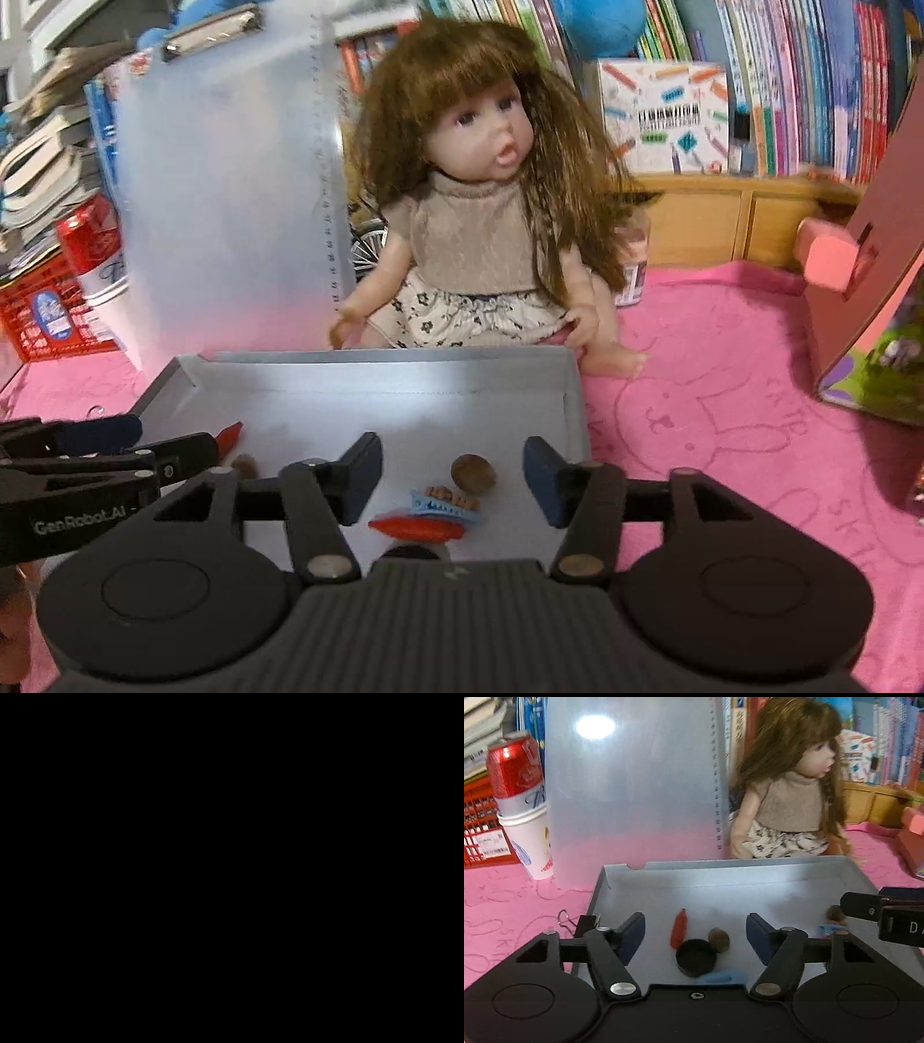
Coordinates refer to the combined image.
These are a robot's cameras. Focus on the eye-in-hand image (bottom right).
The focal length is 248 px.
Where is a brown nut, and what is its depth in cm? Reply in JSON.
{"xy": [719, 939], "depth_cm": 20.2}
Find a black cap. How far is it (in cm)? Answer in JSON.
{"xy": [696, 957], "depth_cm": 18.8}
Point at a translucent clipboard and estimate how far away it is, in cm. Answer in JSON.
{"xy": [632, 781], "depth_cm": 27.5}
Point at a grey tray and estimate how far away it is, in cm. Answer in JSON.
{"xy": [765, 874], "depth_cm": 27.2}
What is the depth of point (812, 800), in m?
0.298
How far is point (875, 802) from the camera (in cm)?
40.5
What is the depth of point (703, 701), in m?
0.273
